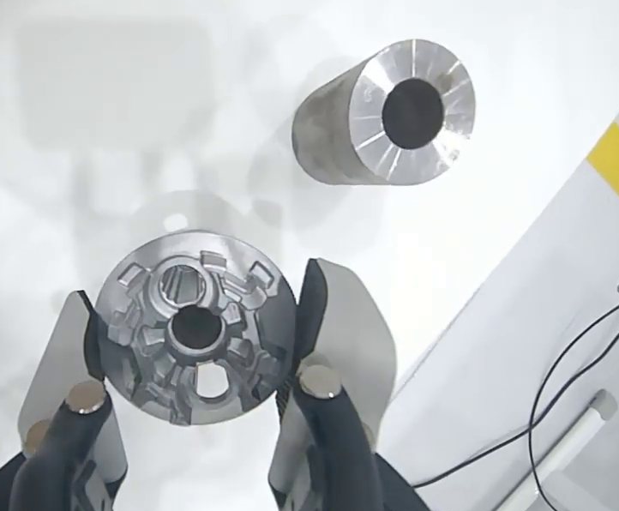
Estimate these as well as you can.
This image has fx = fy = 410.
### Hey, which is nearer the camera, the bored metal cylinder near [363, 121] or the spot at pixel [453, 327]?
the bored metal cylinder near [363, 121]

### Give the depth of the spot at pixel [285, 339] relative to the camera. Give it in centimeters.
about 10.9 centimeters

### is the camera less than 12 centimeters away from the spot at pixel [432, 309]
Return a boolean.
false

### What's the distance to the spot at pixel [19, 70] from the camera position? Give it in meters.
about 0.131 meters

